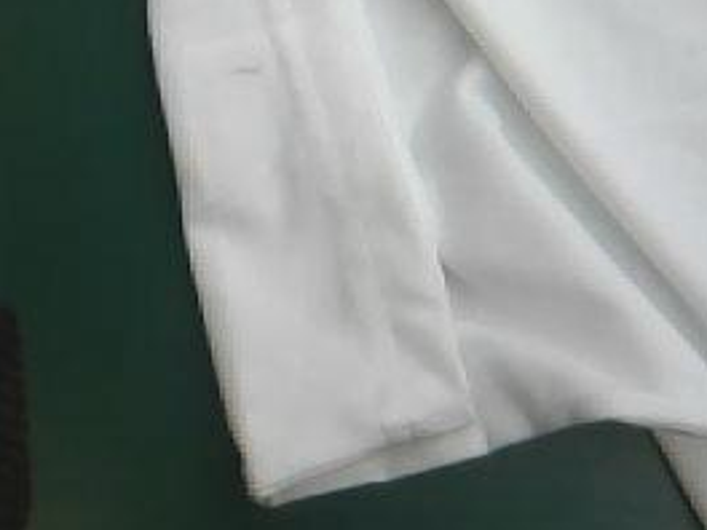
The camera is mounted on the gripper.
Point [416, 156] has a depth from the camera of 35.1 centimeters.
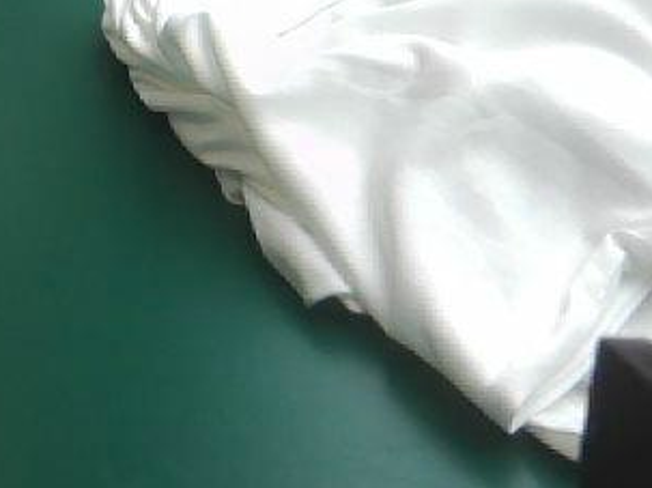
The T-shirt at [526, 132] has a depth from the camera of 38.4 centimeters.
